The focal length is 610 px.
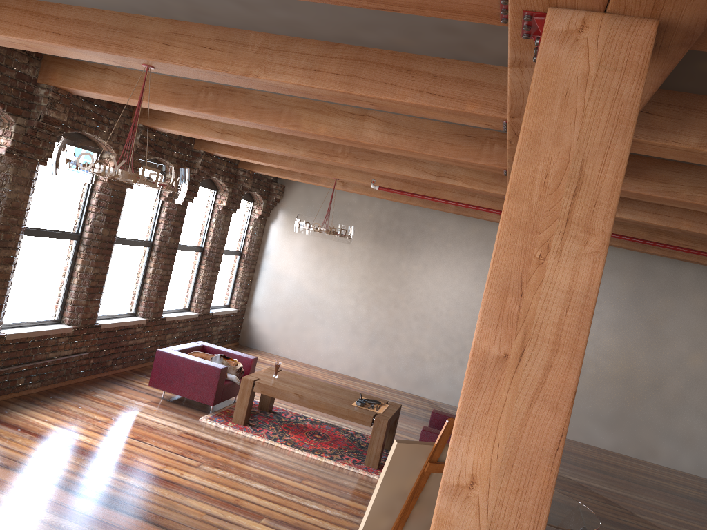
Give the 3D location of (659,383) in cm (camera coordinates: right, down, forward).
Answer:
(490, 235, 980)

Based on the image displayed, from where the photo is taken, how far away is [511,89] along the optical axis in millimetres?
2535

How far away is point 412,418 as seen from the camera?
9.08 metres

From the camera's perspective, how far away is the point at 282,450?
652 centimetres

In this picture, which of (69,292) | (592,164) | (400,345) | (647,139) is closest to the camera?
(592,164)

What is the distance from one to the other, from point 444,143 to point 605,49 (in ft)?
10.0

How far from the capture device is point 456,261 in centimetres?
1071

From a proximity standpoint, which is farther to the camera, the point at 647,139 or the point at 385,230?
the point at 385,230

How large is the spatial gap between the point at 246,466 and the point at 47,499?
1.89 metres

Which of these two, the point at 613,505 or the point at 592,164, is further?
the point at 613,505

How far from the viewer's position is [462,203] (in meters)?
6.95

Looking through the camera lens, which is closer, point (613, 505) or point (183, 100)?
point (183, 100)

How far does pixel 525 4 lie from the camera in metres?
1.74

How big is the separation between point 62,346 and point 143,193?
13.6ft

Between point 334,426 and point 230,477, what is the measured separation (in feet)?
7.72

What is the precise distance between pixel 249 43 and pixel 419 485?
254cm

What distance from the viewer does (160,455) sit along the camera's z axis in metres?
5.70

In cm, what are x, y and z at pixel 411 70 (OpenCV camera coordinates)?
(31, -90, 331)

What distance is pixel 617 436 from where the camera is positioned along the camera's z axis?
9.89 metres

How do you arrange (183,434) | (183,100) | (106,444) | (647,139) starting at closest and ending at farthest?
(647,139), (183,100), (106,444), (183,434)

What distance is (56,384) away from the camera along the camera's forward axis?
6.90 metres

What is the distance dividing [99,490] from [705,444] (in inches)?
354

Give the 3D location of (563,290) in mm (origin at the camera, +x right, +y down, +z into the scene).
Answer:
(568, 146, 1652)
